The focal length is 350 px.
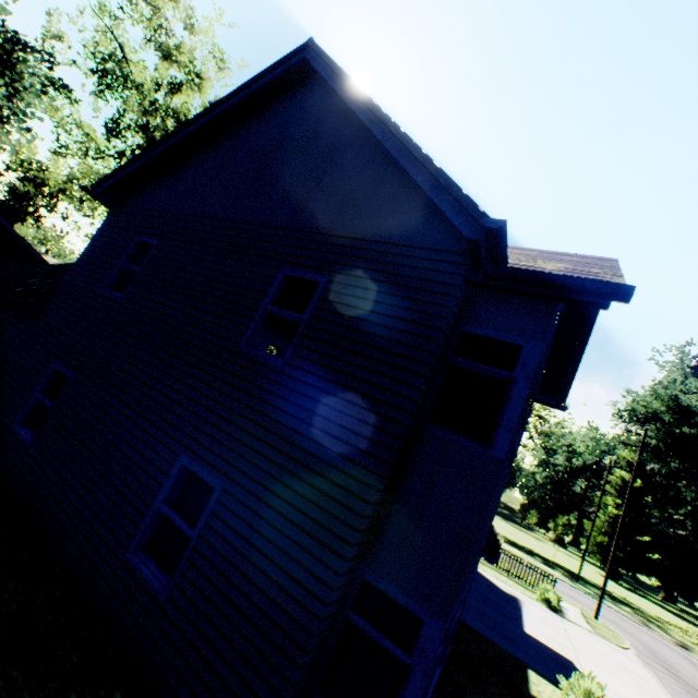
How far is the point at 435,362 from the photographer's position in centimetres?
474

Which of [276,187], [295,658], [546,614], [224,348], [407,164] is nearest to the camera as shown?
[295,658]

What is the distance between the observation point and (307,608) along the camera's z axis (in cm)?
396

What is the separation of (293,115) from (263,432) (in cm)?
717

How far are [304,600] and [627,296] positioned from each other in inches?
193

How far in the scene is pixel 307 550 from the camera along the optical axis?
13.8 feet

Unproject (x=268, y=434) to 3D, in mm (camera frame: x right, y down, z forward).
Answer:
(-1153, 1231, 5020)

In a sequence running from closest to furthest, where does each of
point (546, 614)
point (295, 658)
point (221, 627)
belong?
point (295, 658) < point (221, 627) < point (546, 614)

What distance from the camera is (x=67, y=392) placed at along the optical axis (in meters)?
7.40

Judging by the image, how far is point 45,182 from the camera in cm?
4228

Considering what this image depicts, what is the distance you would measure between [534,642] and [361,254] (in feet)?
49.9

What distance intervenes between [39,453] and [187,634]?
5.11 meters

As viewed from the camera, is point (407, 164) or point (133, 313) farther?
point (133, 313)

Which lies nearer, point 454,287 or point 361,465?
point 361,465

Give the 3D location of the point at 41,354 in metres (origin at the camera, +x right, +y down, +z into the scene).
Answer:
(-7.38, 0.14, 8.39)

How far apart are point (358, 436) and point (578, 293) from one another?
3.10 metres

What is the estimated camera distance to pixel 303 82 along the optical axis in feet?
27.3

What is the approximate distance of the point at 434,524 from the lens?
425 centimetres

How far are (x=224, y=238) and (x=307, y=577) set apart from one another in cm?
626

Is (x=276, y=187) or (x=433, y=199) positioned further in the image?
(x=276, y=187)

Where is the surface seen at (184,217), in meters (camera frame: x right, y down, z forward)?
(-3.84, -3.07, 8.16)

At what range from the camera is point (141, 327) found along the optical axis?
7215mm

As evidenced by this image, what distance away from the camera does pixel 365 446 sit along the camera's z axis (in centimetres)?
439
